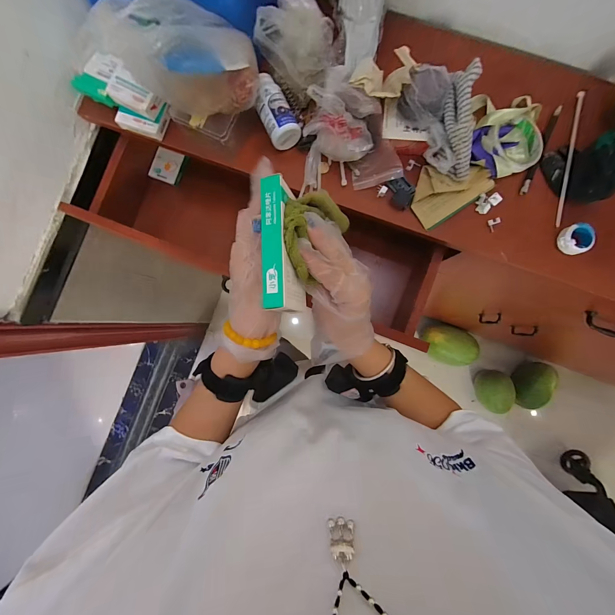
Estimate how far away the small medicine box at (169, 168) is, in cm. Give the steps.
Opposite edges: (172, 150), (161, 181)
Actual size ≈ 7.4 cm
Apparent size = √((172 - 161)² + (181 - 150)²) = 33 px
Focal length ≈ 280 px
Depth = focal length × actual size / apparent size = 280 × 7.4 / 33 = 62.8 cm
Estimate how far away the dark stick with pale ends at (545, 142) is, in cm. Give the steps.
Opposite edges: (559, 105), (521, 195)
Actual size ≈ 16.1 cm
Apparent size = √((559 - 521)² + (195 - 105)²) = 98 px
Depth = focal length × actual size / apparent size = 280 × 16.1 / 98 = 46.0 cm
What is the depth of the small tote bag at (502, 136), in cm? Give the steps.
Opposite edges: (517, 97), (517, 173)
Actual size ≈ 12.1 cm
Apparent size = 173 - 97 = 76 px
Depth = focal length × actual size / apparent size = 280 × 12.1 / 76 = 44.6 cm
